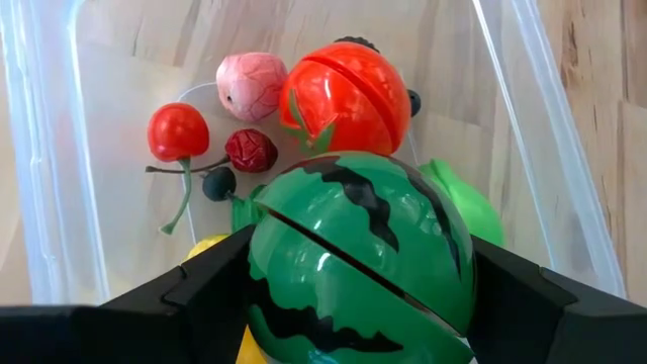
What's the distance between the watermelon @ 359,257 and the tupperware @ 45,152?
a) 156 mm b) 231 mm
a
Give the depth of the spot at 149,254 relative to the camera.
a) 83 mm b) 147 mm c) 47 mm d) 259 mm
b
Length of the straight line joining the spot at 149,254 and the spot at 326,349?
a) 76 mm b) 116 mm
b
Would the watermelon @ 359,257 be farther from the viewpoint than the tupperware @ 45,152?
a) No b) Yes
a
